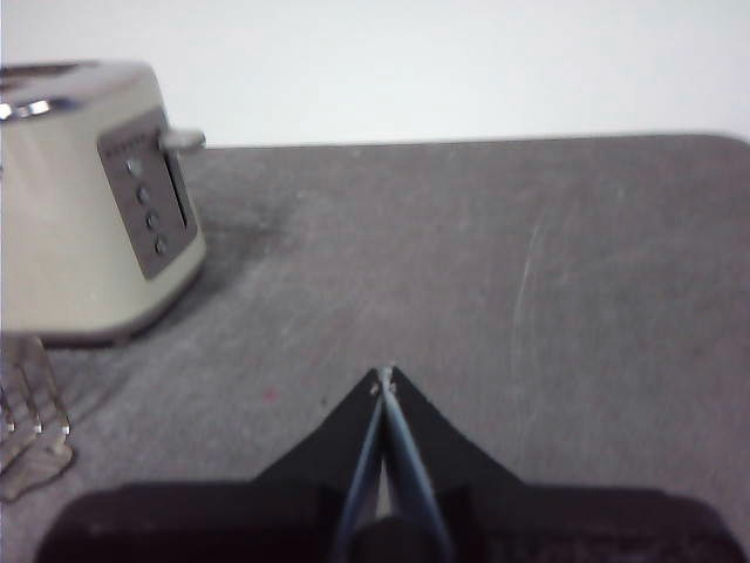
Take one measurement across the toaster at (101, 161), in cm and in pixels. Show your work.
True size ≈ 19.7 cm
Edge pixels: (99, 62), (105, 341)
Apparent size = √((105 - 99)² + (341 - 62)²) = 279 px
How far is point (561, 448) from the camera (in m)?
0.285
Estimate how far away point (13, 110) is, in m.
0.300
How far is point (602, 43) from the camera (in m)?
0.669
